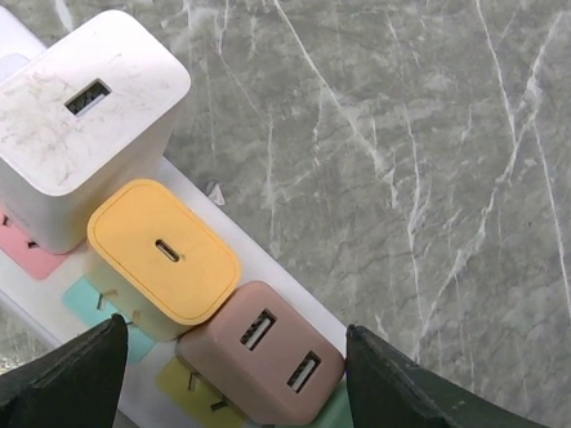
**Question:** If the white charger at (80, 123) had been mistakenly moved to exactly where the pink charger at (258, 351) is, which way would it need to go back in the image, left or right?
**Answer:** left

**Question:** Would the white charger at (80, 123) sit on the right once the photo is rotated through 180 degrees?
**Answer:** yes

